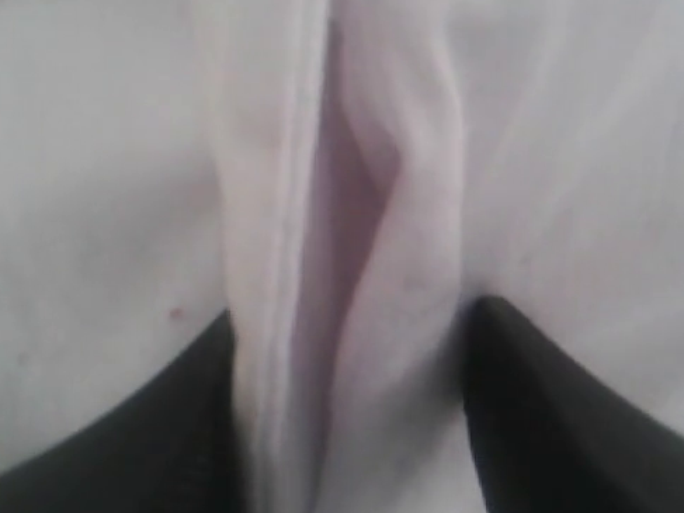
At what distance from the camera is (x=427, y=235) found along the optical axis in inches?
5.07

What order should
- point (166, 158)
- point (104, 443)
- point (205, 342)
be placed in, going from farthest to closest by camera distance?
point (166, 158)
point (205, 342)
point (104, 443)

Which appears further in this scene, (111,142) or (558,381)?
(111,142)

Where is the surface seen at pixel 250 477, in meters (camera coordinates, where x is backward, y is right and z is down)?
(-0.124, -0.016, 0.038)

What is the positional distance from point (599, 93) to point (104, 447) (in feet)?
0.359

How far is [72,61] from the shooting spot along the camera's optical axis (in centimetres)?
12.4

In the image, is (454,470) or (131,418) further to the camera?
(454,470)

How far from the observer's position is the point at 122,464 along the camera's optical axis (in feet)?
0.237

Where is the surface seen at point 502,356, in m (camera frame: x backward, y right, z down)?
(-0.101, 0.023, 0.015)

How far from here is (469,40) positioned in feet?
0.408

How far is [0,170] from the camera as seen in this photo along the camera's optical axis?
0.417 feet

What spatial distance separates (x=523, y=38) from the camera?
127 mm

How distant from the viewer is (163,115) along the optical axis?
129mm

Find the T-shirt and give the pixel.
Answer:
(386, 196)

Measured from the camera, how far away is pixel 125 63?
0.126 meters

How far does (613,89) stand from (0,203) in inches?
4.66

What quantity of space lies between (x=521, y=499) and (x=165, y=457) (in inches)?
1.67
